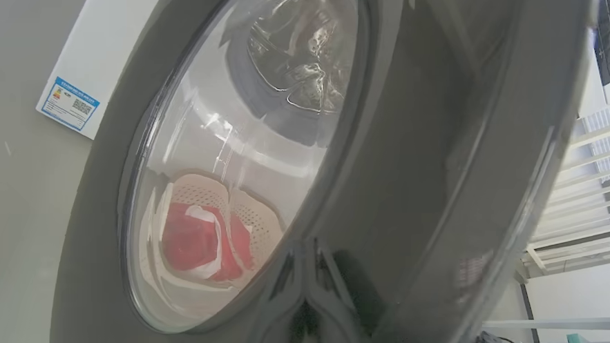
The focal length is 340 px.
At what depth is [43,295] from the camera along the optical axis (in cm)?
53.0

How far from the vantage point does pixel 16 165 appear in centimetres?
57.4

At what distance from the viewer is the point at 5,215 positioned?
0.533 m

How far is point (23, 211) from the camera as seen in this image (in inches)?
21.89

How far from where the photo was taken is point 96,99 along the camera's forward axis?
510 mm

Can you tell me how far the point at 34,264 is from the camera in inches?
21.19
